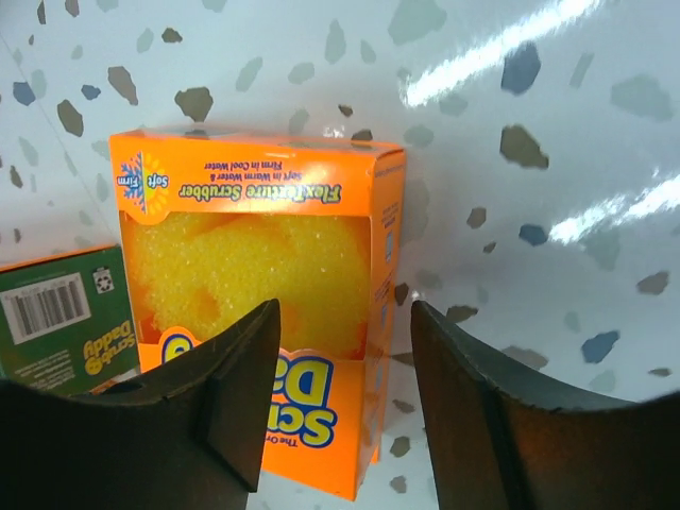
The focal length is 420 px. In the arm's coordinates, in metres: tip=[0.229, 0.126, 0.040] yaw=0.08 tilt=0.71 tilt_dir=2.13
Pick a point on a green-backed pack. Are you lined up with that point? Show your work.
Green-backed pack: at (58, 313)
Where the gripper would land if lowered vertically: (344, 311)
Offset right in the image ≈ -0.135 m
Offset up in the image ≈ -0.016 m
Image right, in the arm's axes = (cos(yaw), sin(yaw)) = (cos(0.08), sin(0.08)) = (0.997, 0.080)
Image up, in the arm's axes = (-sin(yaw), cos(yaw)) = (-0.080, 0.997)
Move = offset right × image right + offset up × image up = -0.135 × (0.997, 0.080) + (-0.016) × (-0.080, 0.997) = (-0.133, -0.027) m
Goal = tip + move = (0.229, 0.126) + (-0.133, -0.027) = (0.096, 0.099) m
Length of the move = √((-0.133)² + (-0.027)²) = 0.136 m
Lined up (within 0.02 m)? 0.136 ≥ 0.02, so no
